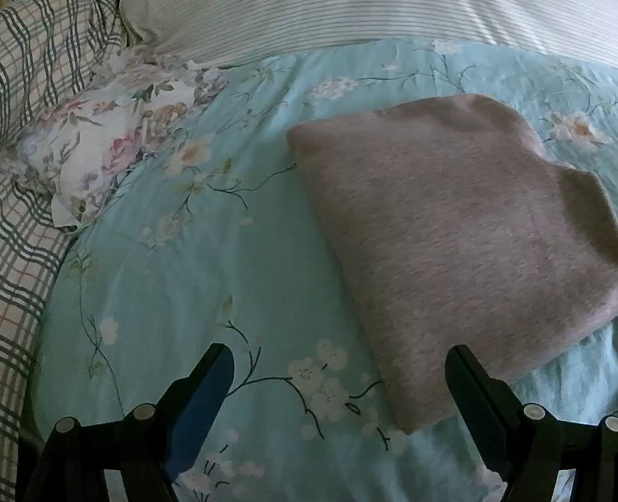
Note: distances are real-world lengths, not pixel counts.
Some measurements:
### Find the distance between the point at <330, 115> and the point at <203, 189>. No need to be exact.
About 19 centimetres

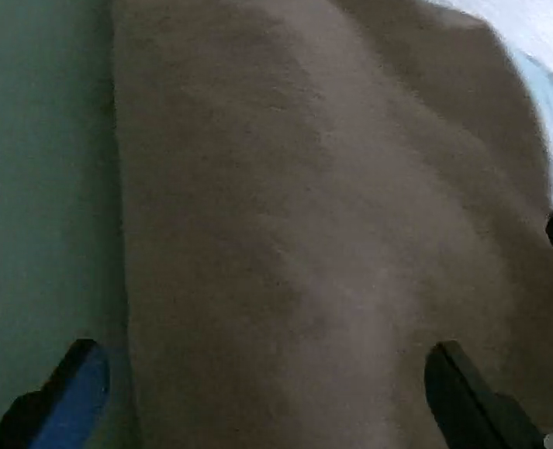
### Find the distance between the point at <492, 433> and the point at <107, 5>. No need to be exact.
About 21 centimetres

